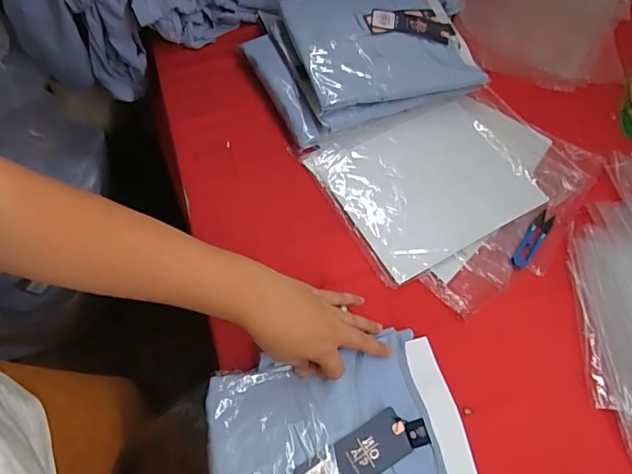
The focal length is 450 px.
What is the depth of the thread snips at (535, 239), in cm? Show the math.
Edge pixels: (547, 211), (512, 268)
Actual span ≈ 8.6 cm
Apparent span = sqrt((547 - 512)^2 + (268 - 211)^2) = 67 px
Depth = focal length * actual span / apparent span = 450 * 8.6 / 67 = 57.8 cm
